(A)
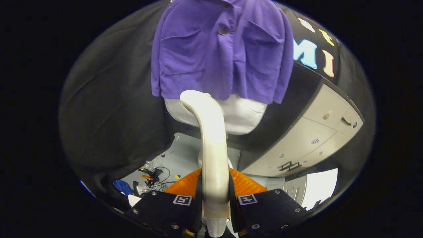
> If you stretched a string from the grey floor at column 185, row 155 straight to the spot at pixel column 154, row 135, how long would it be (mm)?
379
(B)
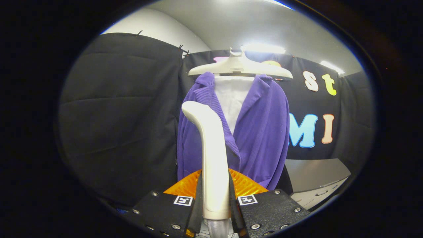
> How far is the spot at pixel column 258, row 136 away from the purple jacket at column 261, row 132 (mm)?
14
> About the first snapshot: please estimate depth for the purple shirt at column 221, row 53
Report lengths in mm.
153
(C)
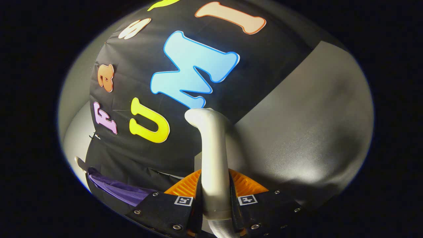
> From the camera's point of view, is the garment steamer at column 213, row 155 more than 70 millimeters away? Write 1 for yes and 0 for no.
1
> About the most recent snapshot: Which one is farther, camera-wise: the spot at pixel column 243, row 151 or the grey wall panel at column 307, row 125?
spot at pixel column 243, row 151
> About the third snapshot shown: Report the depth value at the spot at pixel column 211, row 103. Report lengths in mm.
457
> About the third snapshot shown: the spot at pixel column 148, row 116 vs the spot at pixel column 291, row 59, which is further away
spot at pixel column 148, row 116
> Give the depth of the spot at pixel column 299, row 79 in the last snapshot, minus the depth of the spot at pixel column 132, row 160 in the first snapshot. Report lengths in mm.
-598
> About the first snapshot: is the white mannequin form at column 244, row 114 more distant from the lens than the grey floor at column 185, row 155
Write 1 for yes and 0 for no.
0
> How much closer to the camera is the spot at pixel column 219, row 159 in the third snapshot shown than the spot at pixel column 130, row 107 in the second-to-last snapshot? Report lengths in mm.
459
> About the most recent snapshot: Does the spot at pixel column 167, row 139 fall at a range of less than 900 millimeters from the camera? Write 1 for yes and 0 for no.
1
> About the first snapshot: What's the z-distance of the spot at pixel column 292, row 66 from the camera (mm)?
185
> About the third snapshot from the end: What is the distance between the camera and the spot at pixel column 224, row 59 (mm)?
159
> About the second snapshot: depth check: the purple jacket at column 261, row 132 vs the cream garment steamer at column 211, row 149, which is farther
purple jacket
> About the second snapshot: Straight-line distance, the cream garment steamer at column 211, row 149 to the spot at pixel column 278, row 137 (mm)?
230
